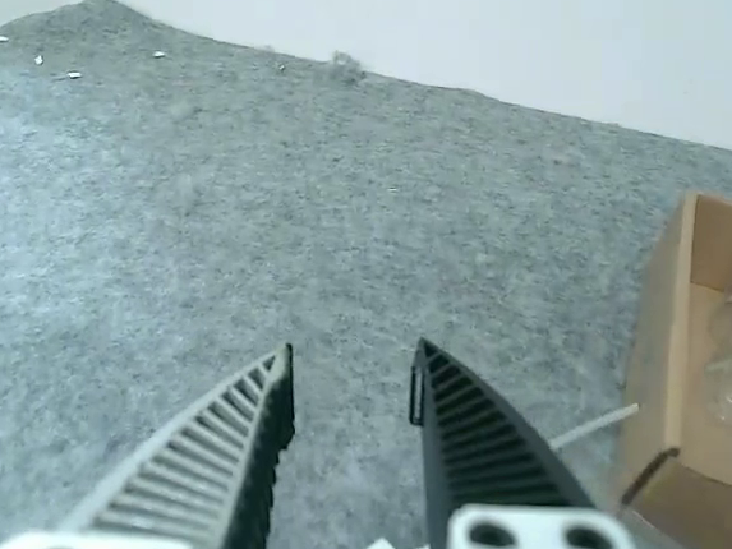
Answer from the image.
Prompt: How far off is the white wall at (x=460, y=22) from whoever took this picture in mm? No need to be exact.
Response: Around 399 mm.

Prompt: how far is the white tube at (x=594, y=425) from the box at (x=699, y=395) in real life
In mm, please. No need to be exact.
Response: Approximately 48 mm.

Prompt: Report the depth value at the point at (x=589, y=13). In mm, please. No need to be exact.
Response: The camera is 386 mm from the point at (x=589, y=13).

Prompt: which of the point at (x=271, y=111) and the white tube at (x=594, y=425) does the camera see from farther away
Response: It would be the point at (x=271, y=111).

